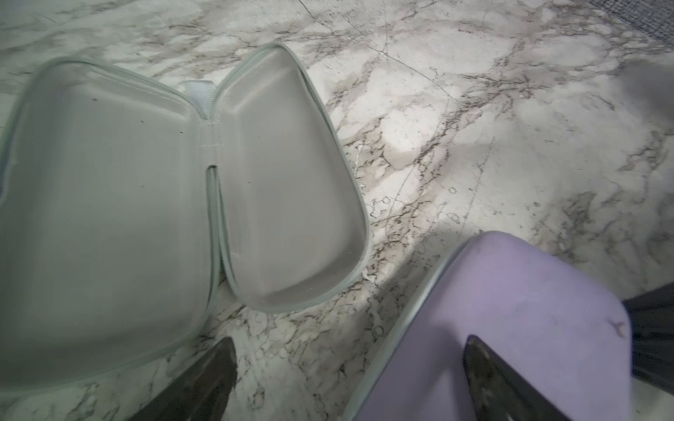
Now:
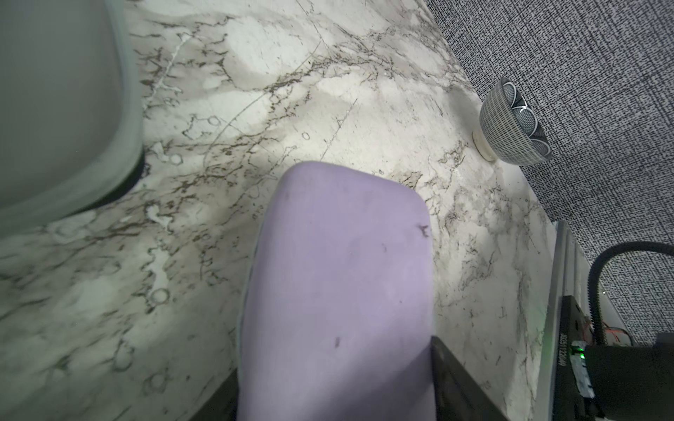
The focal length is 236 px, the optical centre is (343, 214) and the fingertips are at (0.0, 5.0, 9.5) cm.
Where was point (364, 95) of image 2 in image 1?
[502, 130]
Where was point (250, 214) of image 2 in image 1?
[421, 267]
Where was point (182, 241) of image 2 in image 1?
[384, 292]
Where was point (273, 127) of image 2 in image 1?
[425, 191]
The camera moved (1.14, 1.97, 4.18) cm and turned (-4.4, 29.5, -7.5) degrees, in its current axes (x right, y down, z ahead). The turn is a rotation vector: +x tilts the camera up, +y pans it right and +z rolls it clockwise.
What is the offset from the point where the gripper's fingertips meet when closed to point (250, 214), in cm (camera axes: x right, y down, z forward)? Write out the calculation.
Same point in image 1: (421, 267)
Lens distortion: small
With the camera's turn undone = (421, 267) rotated by (4.4, -29.5, 7.5) degrees = (290, 248)
Parallax in x = 290 - 250 = 40 px
Pixels from centre = 290 - 343 = -53 px
Depth = (focal length × move right - pixels from centre × move ahead) / parallax = (236 × 1.14 - (-53) × 4.18) / 40 = (269.04 - (-221.54)) / 40 = 490.58 / 40 = 12.3 cm
Right of the camera = (x - centre x) × depth / focal length = (250 - 343) × 12.3 / 236 = -4.8 cm
Down from the camera = (y - centre y) × depth / focal length = (214 - 214) × 12.3 / 236 = 0.0 cm
Offset = (right, down, depth) - fingertips = (-4.8, 0.0, 12.3) - (0.0, 5.0, 9.5) = (-4.8, -5.0, 2.8) cm
Would the fingertips close on that exact spot? no
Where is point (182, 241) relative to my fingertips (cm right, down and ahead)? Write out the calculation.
Same point in image 1: (384, 292)
Lens distortion: small
With the camera's turn undone = (384, 292) rotated by (4.4, -29.5, 7.5) degrees = (249, 272)
Parallax in x = 249 - 182 = 67 px
Pixels from centre = 249 - 343 = -94 px
Depth = (focal length × move right - pixels from centre × move ahead) / parallax = (236 × 1.14 - (-94) × 4.18) / 67 = (269.04 - (-392.92)) / 67 = 661.96 / 67 = 9.9 cm
Right of the camera = (x - centre x) × depth / focal length = (182 - 343) × 9.9 / 236 = -6.8 cm
Down from the camera = (y - centre y) × depth / focal length = (241 - 214) × 9.9 / 236 = 1.1 cm
Offset = (right, down, depth) - fingertips = (-6.8, 1.1, 9.9) - (0.0, 5.0, 9.5) = (-6.8, -3.9, 0.4) cm
Would the fingertips close on that exact spot? no
